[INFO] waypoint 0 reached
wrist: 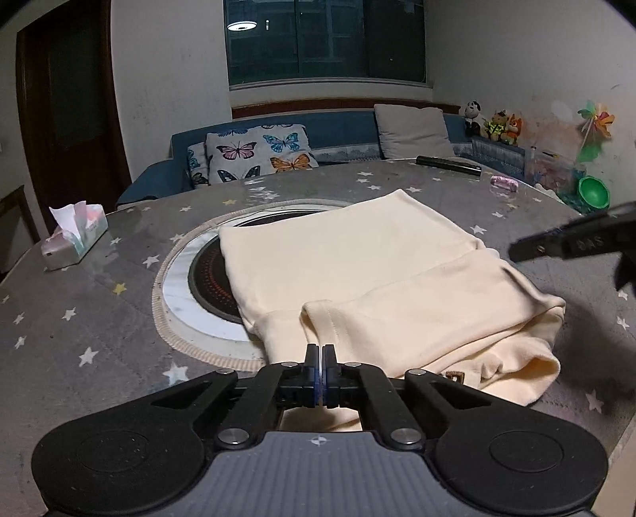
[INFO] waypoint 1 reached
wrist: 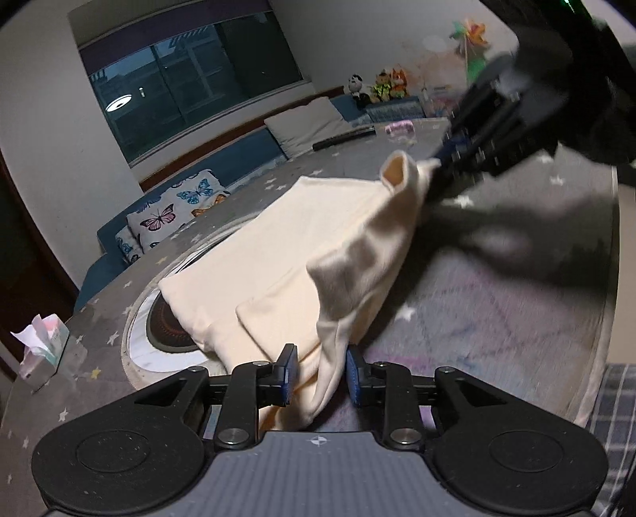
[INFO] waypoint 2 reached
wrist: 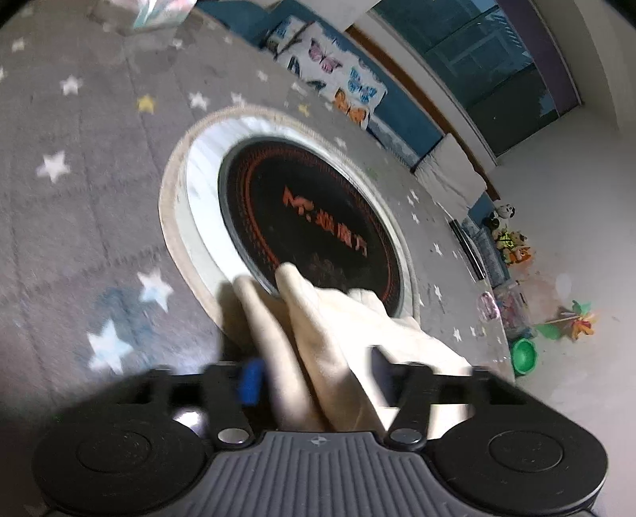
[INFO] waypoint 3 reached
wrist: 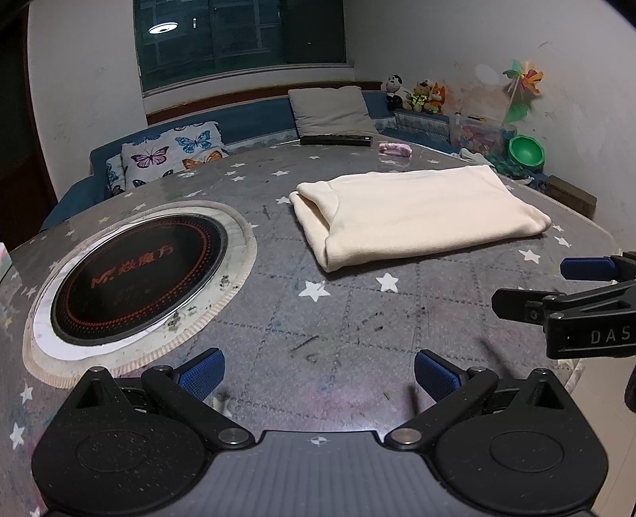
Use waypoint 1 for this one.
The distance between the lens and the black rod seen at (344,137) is sixty-six centimetres.
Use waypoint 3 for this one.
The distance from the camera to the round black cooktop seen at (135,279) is twenty-seven centimetres.
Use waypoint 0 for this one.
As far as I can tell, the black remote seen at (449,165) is sixty-two centimetres from the camera.
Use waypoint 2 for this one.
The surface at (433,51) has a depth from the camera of one hundred eighty-three centimetres.
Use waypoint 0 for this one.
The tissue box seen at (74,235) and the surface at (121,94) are one hundred seventy-seven centimetres apart.
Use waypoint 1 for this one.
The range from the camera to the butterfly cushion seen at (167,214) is one hundred forty-three centimetres.
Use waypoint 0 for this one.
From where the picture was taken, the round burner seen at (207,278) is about thirty-one centimetres away.
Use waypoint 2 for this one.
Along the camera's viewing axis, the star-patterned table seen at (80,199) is twelve centimetres out.
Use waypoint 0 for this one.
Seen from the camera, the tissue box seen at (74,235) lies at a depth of thirty-three centimetres.
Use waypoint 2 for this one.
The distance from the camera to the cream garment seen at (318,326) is fourteen centimetres.
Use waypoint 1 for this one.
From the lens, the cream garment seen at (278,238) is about thirty-four centimetres away.
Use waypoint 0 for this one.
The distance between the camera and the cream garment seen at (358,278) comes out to twenty-eight centimetres.
